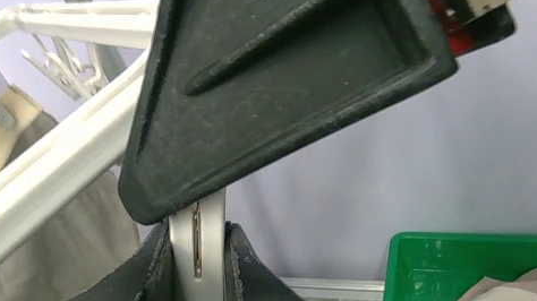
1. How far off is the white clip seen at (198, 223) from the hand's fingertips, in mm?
About 32 mm.
